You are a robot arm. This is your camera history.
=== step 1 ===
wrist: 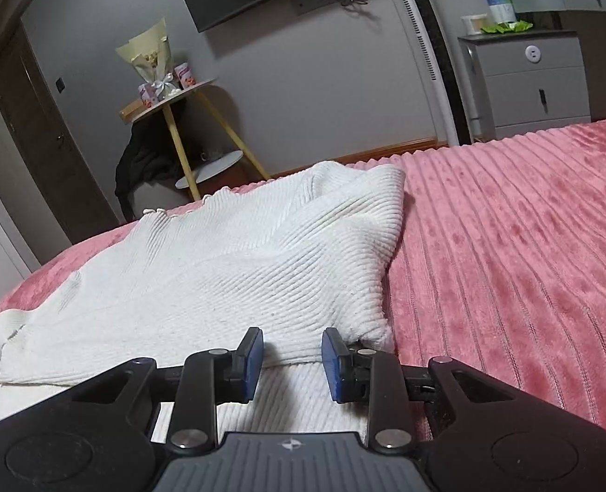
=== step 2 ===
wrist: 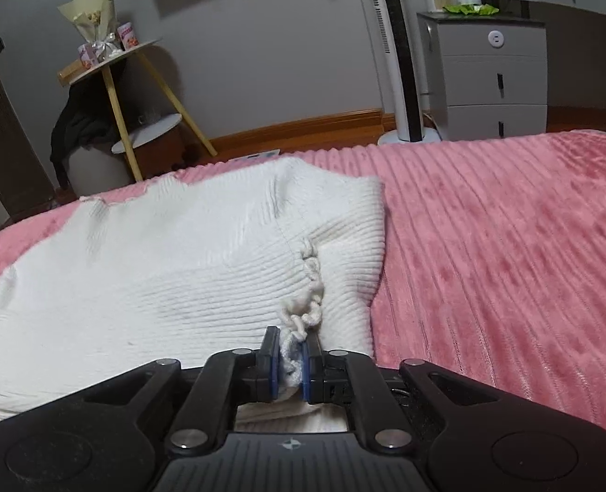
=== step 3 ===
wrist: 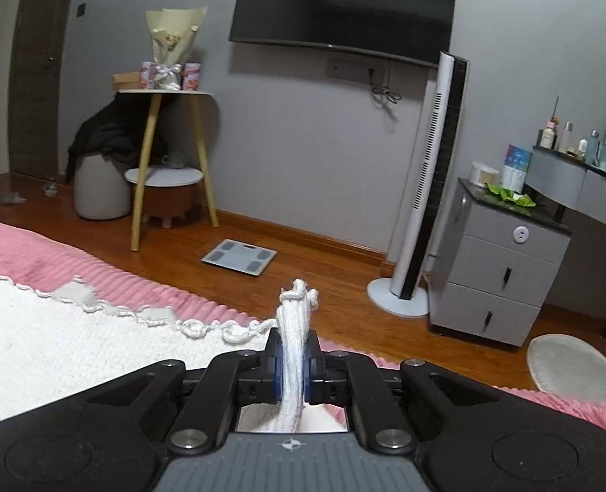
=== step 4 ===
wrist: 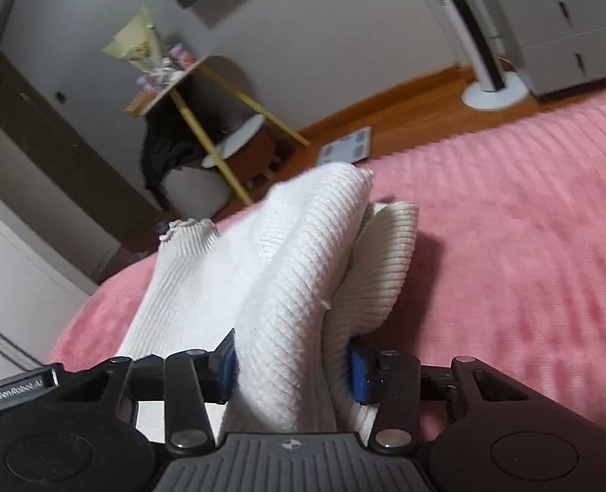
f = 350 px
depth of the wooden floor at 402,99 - 59.0 inches
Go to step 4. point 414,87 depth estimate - 56.8 inches
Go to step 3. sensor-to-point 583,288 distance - 52.5 inches
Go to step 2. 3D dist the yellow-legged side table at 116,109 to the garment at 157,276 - 56.6 inches
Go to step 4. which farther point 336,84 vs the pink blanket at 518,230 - Point 336,84
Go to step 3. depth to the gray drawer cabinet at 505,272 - 41.5 inches
